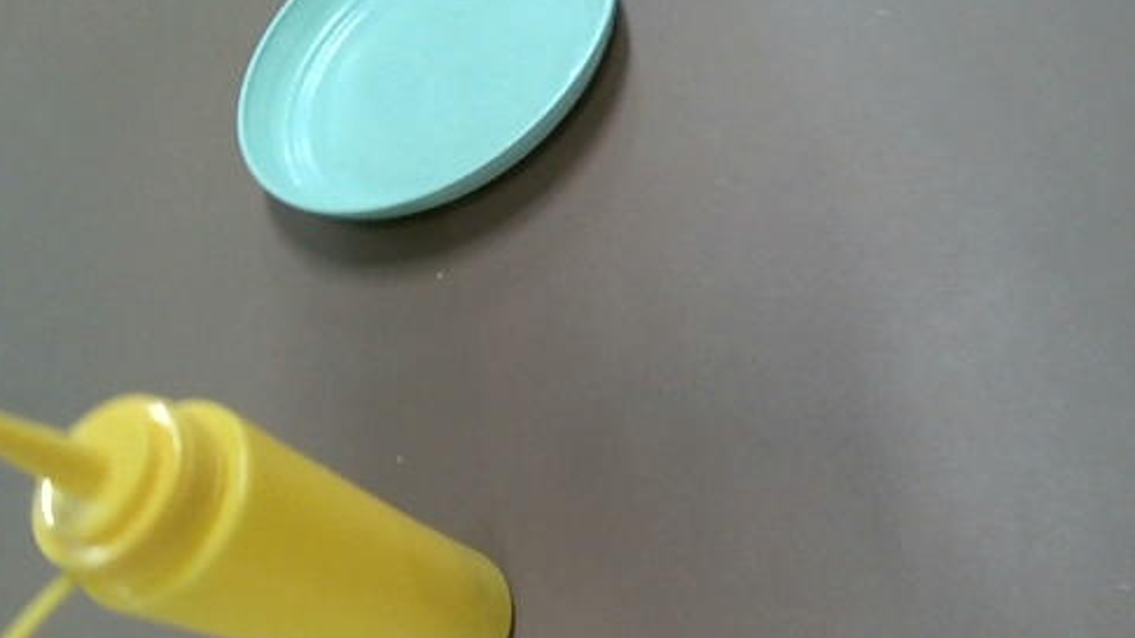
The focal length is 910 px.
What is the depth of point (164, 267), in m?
0.447
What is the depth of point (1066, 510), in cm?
26.0
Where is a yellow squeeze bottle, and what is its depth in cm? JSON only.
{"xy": [176, 512], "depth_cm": 18.0}
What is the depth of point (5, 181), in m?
0.533
